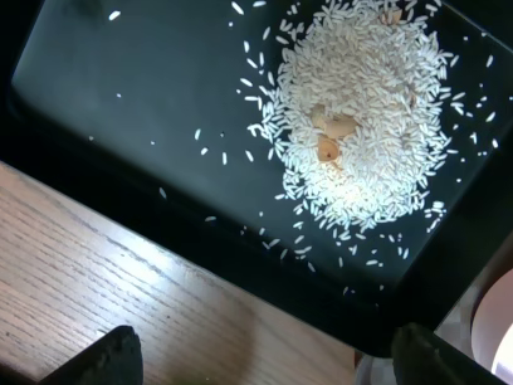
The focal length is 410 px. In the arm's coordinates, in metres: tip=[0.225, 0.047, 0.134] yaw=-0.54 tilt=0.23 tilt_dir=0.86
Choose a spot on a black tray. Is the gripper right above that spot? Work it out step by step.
Black tray: pixel (42, 113)
Where the gripper would land: (253, 203)
Offset right in the picture ≈ -0.115 m
Offset up in the picture ≈ 0.050 m
Picture right, in the arm's axes = (cos(yaw), sin(yaw)) = (cos(-0.54), sin(-0.54)) = (0.858, -0.514)
Picture up, in the arm's axes = (-sin(yaw), cos(yaw)) = (0.514, 0.858)
Move = offset right · picture right + offset up · picture up = -0.115 · (0.858, -0.514) + 0.050 · (0.514, 0.858) = (-0.073, 0.102) m
Target = tip + move = (0.225, 0.047) + (-0.073, 0.102) = (0.152, 0.149) m
Distance to move = √((-0.073)² + 0.102²) = 0.125 m
Lined up (within 0.02 m)? 0.125 ≥ 0.02, so no
